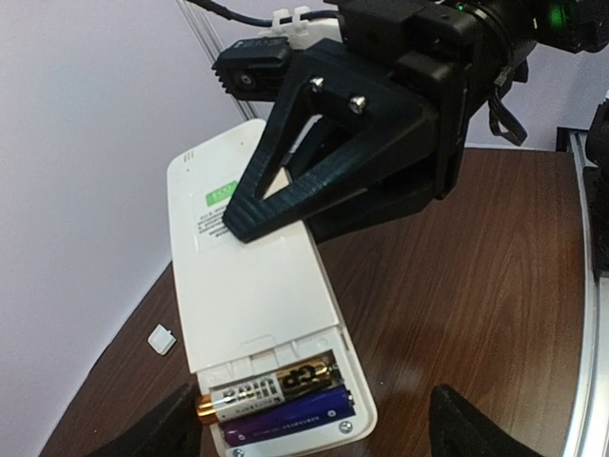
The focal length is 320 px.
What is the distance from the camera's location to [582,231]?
305 millimetres

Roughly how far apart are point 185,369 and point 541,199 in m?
0.56

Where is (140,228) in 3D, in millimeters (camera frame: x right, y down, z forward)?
(-359, -22, 602)

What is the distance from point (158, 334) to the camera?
47.8 centimetres

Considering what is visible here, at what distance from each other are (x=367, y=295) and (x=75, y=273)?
534mm

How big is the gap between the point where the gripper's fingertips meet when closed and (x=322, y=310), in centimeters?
3.2

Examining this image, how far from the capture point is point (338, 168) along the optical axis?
0.316ft

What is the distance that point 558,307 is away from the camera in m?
0.27

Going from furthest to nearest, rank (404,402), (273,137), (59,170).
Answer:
(59,170), (404,402), (273,137)

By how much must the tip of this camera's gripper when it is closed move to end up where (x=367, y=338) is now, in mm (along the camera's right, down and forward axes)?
(61, 60, 253)

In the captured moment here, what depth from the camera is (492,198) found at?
1.338 feet

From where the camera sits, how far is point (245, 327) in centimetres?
9.6

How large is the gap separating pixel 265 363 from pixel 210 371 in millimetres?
20

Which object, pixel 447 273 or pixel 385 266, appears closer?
pixel 447 273

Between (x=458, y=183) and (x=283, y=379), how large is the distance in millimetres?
455

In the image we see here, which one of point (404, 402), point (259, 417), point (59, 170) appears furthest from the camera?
point (59, 170)

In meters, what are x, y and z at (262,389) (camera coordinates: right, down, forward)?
(-0.015, 0.045, 0.087)

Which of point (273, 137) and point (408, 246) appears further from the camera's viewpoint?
point (408, 246)

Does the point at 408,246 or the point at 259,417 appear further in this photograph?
the point at 408,246

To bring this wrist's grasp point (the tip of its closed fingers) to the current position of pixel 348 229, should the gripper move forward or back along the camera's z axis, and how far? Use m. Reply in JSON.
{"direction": "forward", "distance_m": 0.032}

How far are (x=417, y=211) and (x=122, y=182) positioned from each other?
24.18 inches

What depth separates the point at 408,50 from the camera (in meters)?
0.09

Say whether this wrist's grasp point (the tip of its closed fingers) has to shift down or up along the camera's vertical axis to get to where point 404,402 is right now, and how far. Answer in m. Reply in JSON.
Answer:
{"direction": "down", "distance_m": 0.108}

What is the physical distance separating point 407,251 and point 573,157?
0.33m

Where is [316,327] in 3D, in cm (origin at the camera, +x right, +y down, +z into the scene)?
(0.1, 2.6, 9.2)

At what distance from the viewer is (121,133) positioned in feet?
1.79

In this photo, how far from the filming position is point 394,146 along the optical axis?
9.0 centimetres
